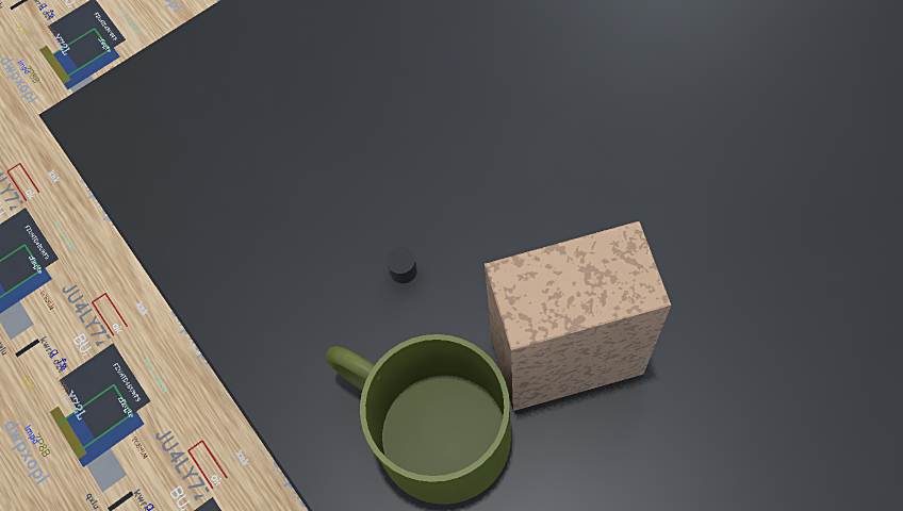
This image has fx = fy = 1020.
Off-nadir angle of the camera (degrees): 23
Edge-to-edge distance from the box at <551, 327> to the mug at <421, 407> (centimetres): 0.4
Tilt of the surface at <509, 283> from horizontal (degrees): 0
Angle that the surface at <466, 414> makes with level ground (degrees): 0
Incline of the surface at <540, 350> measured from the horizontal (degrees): 90
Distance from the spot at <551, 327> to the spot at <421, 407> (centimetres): 14.5
